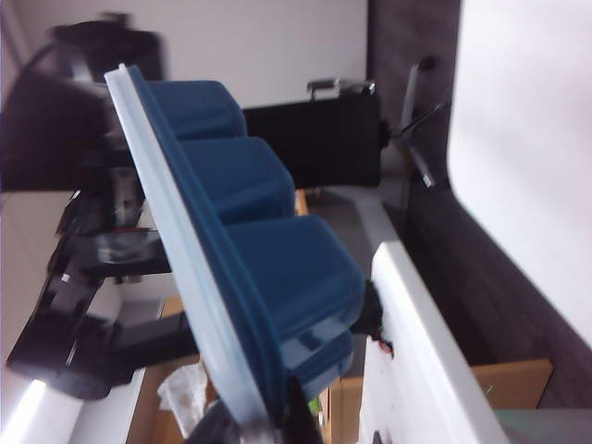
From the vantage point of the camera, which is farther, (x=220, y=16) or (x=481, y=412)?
(x=220, y=16)

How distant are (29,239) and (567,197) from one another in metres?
2.83

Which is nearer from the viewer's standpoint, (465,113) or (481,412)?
(481,412)

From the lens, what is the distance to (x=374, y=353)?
536 millimetres

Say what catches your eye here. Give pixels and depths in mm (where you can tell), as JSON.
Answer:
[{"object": "tray", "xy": [268, 250]}, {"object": "black stand", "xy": [319, 139], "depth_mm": 1715}]

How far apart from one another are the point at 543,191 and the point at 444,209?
1.66 meters

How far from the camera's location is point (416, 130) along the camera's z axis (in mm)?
2009

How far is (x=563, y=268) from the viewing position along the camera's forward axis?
0.961 ft

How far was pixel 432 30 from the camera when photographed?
1781 millimetres

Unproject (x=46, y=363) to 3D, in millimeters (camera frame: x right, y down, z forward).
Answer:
(-292, 164, 484)

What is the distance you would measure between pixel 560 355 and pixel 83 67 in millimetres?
1413

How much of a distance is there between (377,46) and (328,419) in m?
2.11

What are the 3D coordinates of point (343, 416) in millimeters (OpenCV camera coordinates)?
(130, 603, 1298)

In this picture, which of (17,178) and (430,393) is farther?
(430,393)

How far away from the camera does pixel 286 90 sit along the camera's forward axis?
278.0 cm

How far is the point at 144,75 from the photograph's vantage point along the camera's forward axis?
0.25 m

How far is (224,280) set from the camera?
0.278 ft

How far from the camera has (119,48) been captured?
0.835 feet
